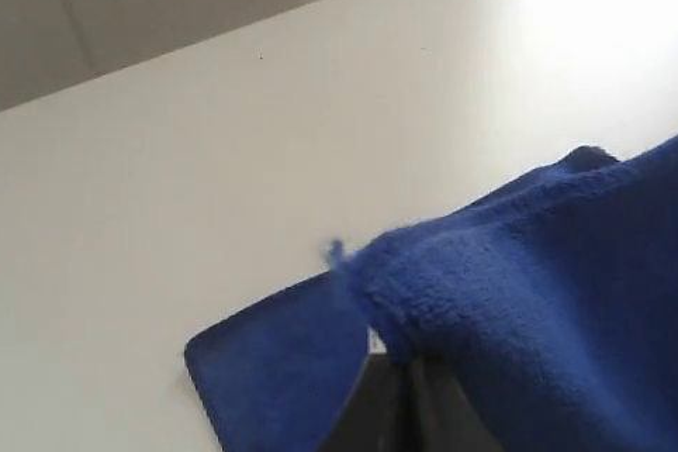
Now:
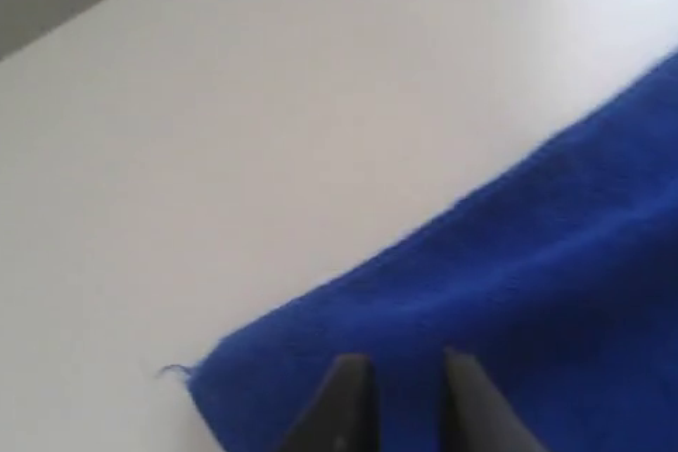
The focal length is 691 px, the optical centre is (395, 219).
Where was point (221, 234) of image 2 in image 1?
[183, 245]
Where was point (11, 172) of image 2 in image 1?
[23, 177]
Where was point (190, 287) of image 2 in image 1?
[154, 278]
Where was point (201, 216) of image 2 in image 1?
[170, 230]
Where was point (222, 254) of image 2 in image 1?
[182, 258]
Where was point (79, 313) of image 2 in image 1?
[66, 285]
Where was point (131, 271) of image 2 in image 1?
[111, 261]
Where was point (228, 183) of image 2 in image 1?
[194, 210]
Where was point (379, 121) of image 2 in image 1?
[311, 185]
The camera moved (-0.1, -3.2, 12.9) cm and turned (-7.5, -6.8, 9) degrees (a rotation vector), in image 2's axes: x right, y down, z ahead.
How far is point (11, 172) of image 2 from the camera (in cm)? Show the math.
In image 1: (23, 177)
Lens distortion: small
With the camera's turn undone = (23, 177) rotated by (7.5, 6.8, -9) degrees = (111, 140)
Disparity in x = 111 - 11 = 100 px
Pixels from centre = 111 - 395 = -284 px
Depth = (focal length * move right - pixels from centre * move ahead) / disparity = (691 * (-0.1) - (-284) * 12.9) / 100 = (-69.1 - (-3663.6)) / 100 = 3594.5 / 100 = 35.9 cm
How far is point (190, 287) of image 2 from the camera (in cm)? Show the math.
In image 1: (154, 278)
Lens distortion: small
With the camera's turn undone = (154, 278) rotated by (7.5, 6.8, -9) degrees = (248, 216)
Disparity in y = 216 - 287 = -71 px
Pixels from centre = 216 - 219 = -3 px
Depth = (focal length * move down - pixels from centre * move ahead) / disparity = (691 * (-3.2) - (-3) * 12.9) / (-71) = (-2211.2 - (-38.7)) / (-71) = -2172.5 / (-71) = 30.6 cm
